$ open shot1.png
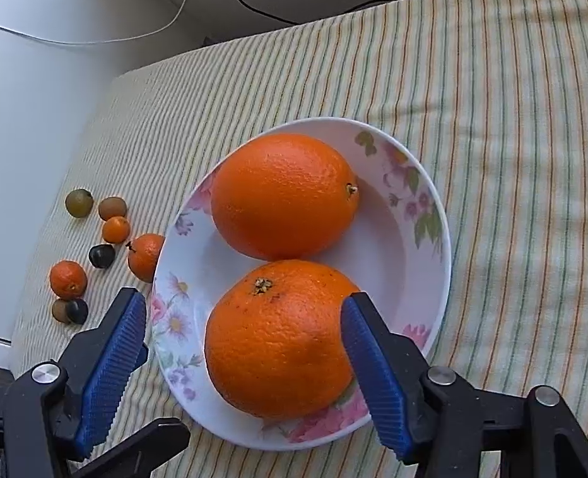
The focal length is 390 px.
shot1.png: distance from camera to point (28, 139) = 424 mm
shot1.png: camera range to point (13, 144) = 409 mm
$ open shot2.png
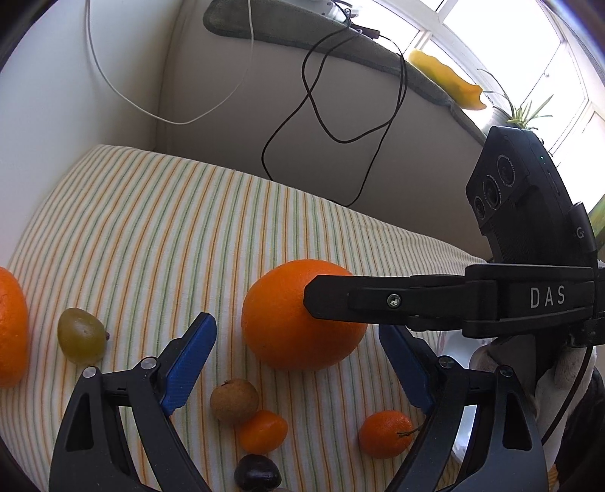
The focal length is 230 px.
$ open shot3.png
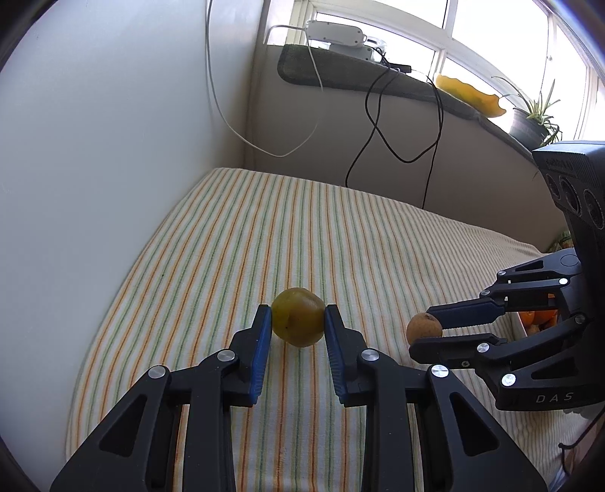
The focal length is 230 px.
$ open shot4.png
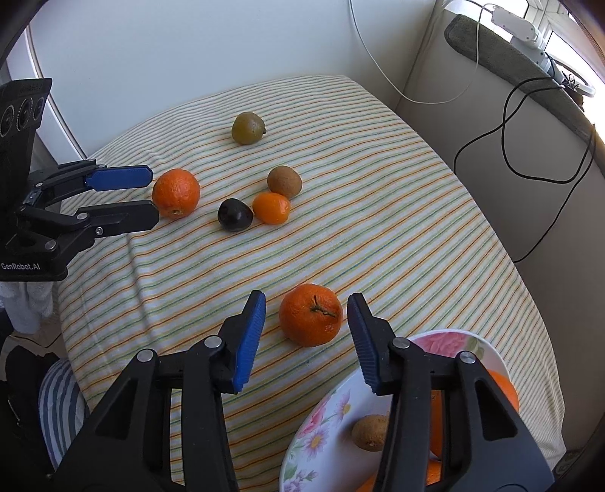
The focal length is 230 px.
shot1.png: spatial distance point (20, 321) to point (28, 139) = 251 mm
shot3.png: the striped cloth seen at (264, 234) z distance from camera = 204 mm
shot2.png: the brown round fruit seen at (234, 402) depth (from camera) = 94 mm
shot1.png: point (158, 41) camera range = 558 mm
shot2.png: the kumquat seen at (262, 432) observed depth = 92 mm
